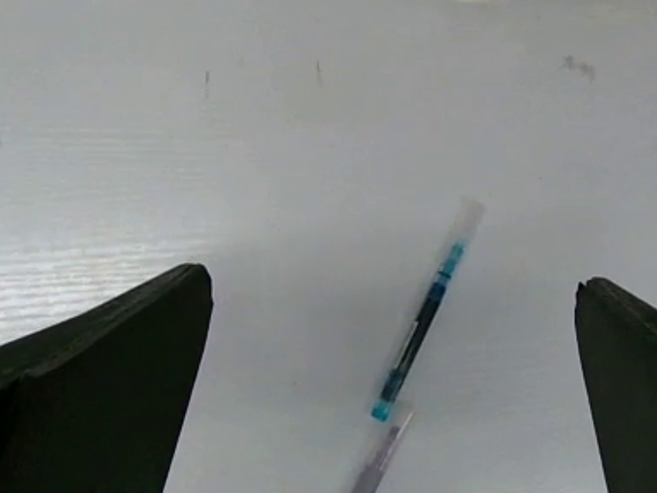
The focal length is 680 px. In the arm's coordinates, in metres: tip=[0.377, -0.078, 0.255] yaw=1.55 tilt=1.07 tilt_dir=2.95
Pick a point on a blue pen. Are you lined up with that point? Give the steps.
Blue pen: pixel (464, 229)
Going straight down, the gripper lands at: (283, 305)
Error right in the picture ≈ 0.108 m
Error up in the picture ≈ 0.048 m
Picture right, in the arm's axes = (cos(yaw), sin(yaw)) = (cos(1.55), sin(1.55)) = (0.021, 1.000)
Picture up, in the arm's axes = (-sin(yaw), cos(yaw)) = (-1.000, 0.021)
Move = error right × picture right + error up × picture up = 0.108 × (0.021, 1.000) + 0.048 × (-1.000, 0.021) = (-0.046, 0.109) m
New position = tip + move = (0.377, -0.078) + (-0.046, 0.109) = (0.331, 0.031) m
Length of the move = √((-0.046)² + 0.109²) = 0.118 m
Lined up (within 0.02 m)? 0.118 ≥ 0.02, so no
